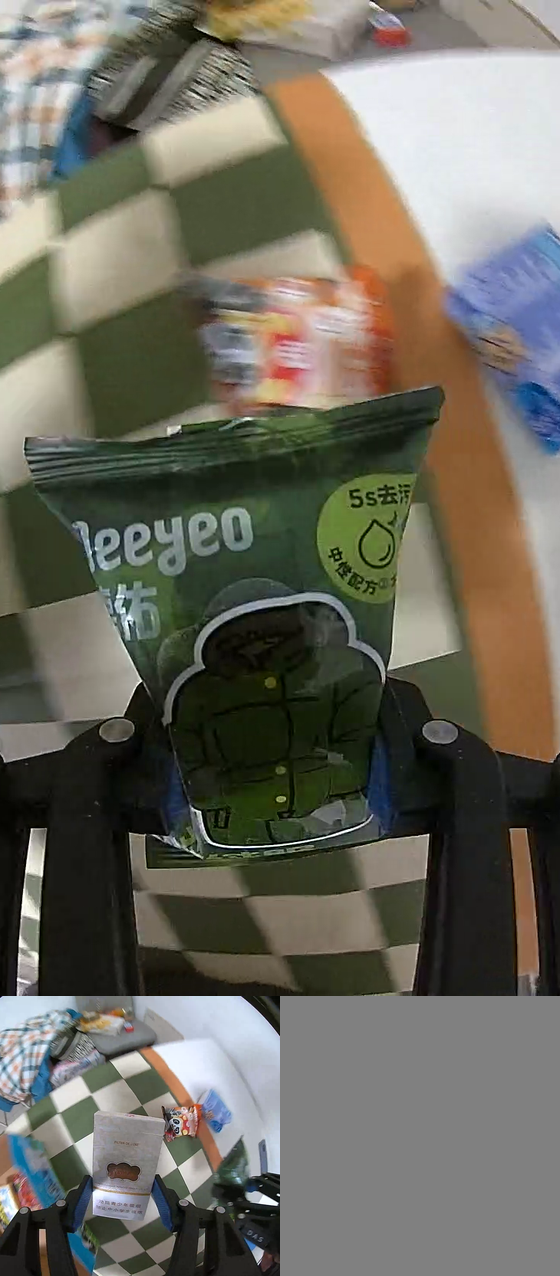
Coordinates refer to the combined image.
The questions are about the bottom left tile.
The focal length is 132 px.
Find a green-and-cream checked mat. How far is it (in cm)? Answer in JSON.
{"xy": [111, 1079], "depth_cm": 25.6}
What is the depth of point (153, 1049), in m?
0.27
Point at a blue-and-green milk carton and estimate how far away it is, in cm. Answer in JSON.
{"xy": [33, 1160], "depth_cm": 17.4}
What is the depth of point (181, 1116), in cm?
21.0
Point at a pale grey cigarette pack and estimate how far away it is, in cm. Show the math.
Location: (126, 1160)
Edge pixels: (92, 1163), (156, 1169)
Size in the image = √((156 − 92)² + (1169 − 1163)²) = 64 px
Actual size ≈ 5.3 cm
Depth = focal length × actual size ÷ size in the image = 132 × 5.3 ÷ 64 = 10.9 cm
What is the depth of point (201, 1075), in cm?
27.2
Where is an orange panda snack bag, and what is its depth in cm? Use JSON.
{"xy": [181, 1123], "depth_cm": 21.1}
